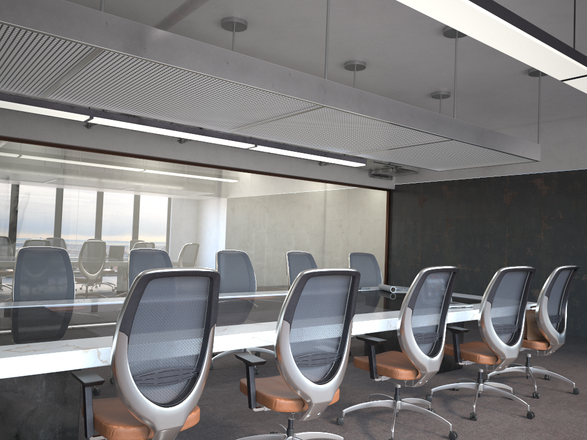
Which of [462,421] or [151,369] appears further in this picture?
[462,421]

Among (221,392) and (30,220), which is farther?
(30,220)

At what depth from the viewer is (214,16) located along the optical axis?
474 centimetres

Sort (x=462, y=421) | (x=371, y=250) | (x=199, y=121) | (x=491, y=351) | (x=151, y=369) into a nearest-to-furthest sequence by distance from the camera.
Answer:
(x=151, y=369), (x=462, y=421), (x=491, y=351), (x=199, y=121), (x=371, y=250)

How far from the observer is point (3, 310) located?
346 centimetres

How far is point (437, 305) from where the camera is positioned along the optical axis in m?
3.60

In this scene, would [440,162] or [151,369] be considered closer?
[151,369]

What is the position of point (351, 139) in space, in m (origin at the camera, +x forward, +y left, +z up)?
(5.03, -0.58, 0.80)

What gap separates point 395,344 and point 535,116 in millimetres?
4875

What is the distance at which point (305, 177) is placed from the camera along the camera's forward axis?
9255 mm

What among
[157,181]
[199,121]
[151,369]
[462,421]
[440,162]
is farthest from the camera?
[157,181]

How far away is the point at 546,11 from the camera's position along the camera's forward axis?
14.4 ft

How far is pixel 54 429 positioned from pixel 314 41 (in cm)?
415

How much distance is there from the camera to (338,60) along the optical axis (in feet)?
18.9

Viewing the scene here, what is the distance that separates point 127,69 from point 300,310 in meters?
1.82

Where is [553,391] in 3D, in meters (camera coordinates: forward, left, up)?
(4.67, -2.39, -1.57)

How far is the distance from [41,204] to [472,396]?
5526 millimetres

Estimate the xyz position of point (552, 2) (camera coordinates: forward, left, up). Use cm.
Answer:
(422, -215, 181)

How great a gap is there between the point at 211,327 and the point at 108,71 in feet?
5.98

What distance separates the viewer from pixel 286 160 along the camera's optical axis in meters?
8.88

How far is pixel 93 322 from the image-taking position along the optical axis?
3.12 metres

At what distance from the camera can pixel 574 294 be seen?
7764mm

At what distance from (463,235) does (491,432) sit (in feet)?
20.1
